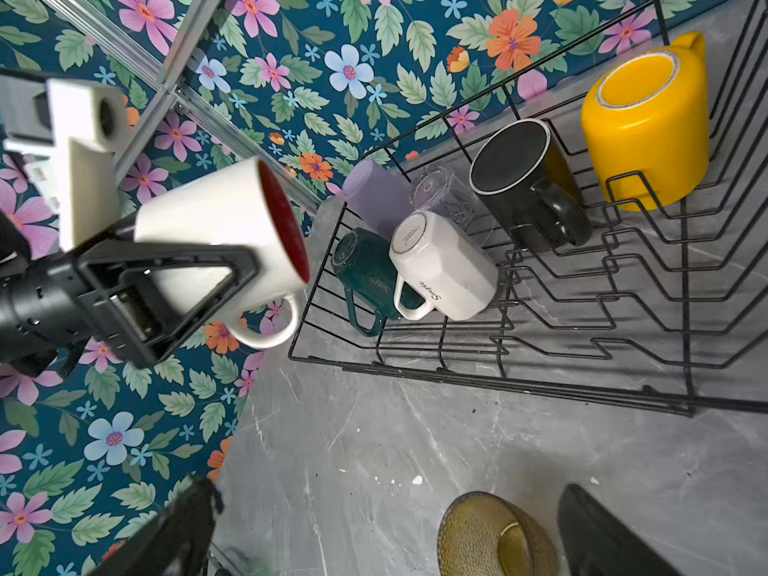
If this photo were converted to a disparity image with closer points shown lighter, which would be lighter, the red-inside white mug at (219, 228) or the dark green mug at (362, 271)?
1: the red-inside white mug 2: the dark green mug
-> 1: the red-inside white mug
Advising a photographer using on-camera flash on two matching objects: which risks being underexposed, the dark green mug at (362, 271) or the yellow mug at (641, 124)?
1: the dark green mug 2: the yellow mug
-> 1: the dark green mug
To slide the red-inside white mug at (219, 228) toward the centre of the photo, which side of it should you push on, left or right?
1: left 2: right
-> 1: left
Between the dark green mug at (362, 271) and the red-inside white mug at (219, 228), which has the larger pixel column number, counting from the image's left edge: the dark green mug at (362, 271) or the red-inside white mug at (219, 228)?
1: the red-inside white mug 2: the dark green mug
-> 2: the dark green mug
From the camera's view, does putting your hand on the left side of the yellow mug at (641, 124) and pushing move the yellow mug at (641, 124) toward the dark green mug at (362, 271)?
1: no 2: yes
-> 1: no
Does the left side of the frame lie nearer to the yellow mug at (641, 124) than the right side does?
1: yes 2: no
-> 2: no
